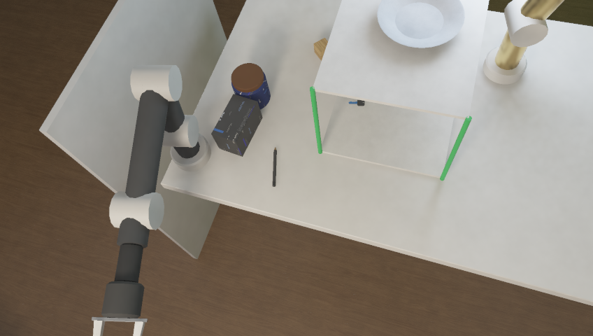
> If I'm looking through this camera, how far away is pixel (329, 262)?
Around 195.5cm.
> How far off is pixel (358, 271) from whoever took this picture?
Around 192.8cm.
> When you look at this photo, can you tell me which of the two, the plate seen at (421, 21) or the jar seen at (251, 83), is positioned farther away from the camera that took it?
The jar.
> Give the range difference of pixel (55, 82) relative to pixel (499, 27).
Around 130.2cm.
> how far away is the plate seen at (421, 21) from the box seen at (237, 124)
Around 46.8cm.
